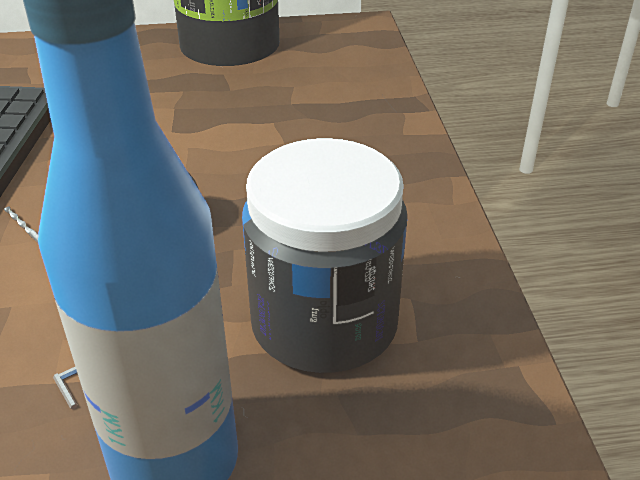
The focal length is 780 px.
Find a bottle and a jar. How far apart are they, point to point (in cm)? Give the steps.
Bottle: at (130, 254), depth ≈ 25.2 cm
Jar: at (324, 253), depth ≈ 35.0 cm
Offset across the image ≈ 6.3 cm
Depth offset = 35.0 - 25.2 = 9.8 cm
Total distance = √(offset across the image² + depth offset²) = √(6.3² + 9.8²) = 11.7 cm
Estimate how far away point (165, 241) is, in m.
0.256
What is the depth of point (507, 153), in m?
1.724
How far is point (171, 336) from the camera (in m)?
0.277
